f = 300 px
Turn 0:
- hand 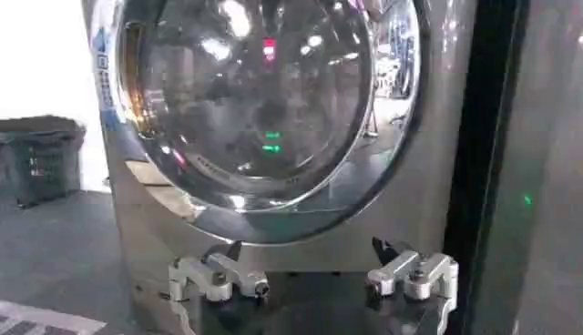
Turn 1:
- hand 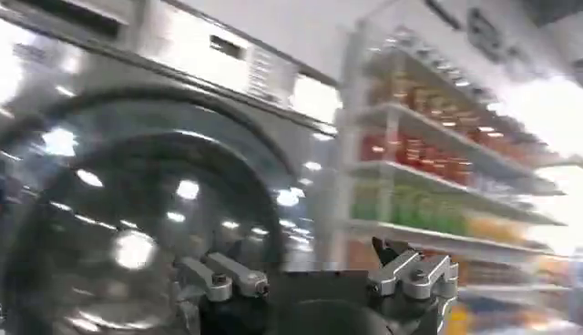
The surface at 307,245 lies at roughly 65 cm from the camera.
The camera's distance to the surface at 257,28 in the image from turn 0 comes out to 53 cm.
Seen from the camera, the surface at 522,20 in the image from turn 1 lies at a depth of 326 cm.
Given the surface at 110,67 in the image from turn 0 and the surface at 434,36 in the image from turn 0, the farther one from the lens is the surface at 110,67 in the image from turn 0.
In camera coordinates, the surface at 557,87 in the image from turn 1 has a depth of 375 cm.
